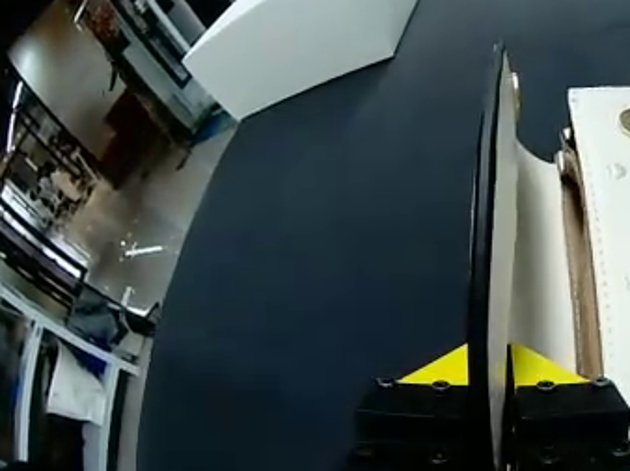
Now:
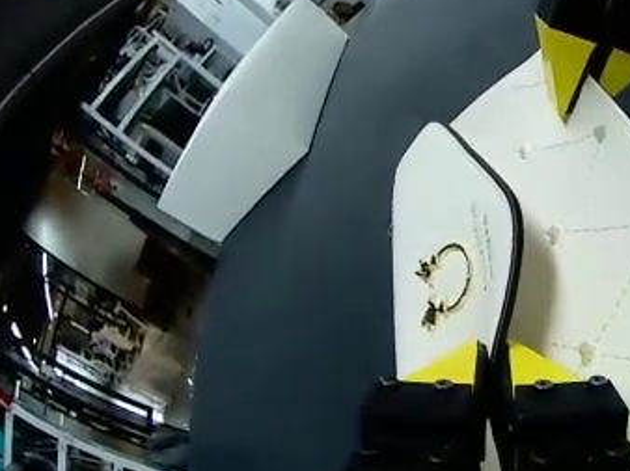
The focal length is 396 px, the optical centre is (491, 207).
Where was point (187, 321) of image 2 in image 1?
[140, 184]
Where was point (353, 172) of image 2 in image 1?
[462, 98]
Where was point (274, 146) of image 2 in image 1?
[352, 35]
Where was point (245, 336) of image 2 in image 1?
[265, 239]
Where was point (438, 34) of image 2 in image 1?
out of view
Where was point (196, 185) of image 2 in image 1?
[237, 48]
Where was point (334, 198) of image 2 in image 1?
[432, 118]
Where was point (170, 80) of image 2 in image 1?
out of view
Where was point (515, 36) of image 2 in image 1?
out of view
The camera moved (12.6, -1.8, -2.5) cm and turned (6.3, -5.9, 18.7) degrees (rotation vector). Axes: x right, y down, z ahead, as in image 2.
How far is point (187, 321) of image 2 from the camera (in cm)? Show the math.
Same point in image 1: (140, 184)
Lens distortion: too large to triangulate
Depth by eye ≈ 311.8 cm
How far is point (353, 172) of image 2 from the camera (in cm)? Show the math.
Same point in image 1: (462, 98)
Lens distortion: too large to triangulate
Depth by eye ≈ 38.4 cm
